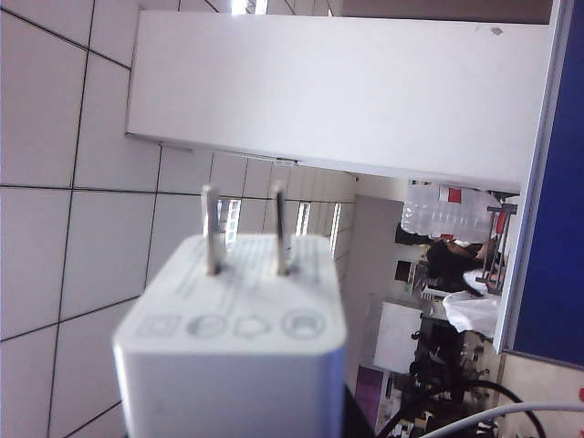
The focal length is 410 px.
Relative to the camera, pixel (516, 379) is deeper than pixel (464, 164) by one hundred seventy-four centimetres.
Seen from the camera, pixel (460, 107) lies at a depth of one hundred seventy-five centimetres.
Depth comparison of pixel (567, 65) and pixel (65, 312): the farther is pixel (65, 312).
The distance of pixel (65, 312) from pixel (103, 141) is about eighty-five centimetres.
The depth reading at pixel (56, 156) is one hundred eighty-two centimetres.
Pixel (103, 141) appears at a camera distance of two hundred six centimetres.
